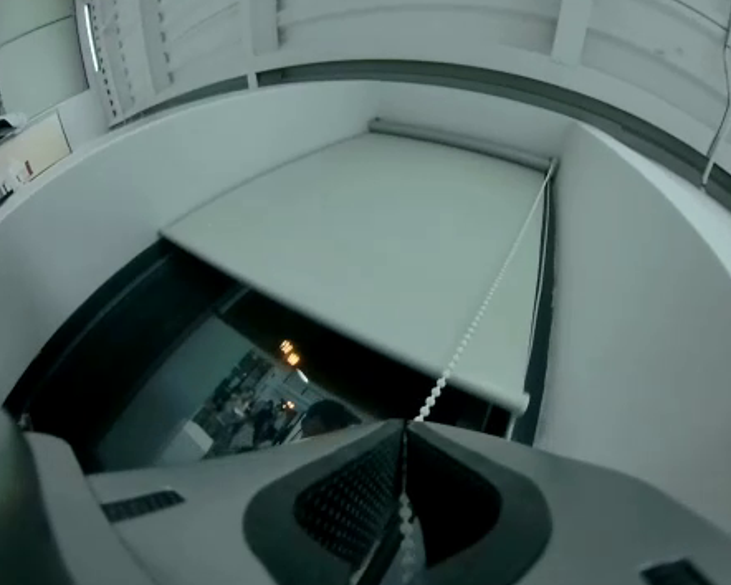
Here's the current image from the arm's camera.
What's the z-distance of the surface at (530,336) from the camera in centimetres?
28.5 cm, roughly.
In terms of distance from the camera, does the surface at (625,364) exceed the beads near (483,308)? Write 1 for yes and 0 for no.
0
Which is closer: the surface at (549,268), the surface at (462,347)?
The surface at (462,347), by the look of it.
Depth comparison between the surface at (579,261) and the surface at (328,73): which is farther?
The surface at (328,73).
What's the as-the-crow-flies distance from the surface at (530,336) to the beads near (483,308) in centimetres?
I get 7.4 cm.
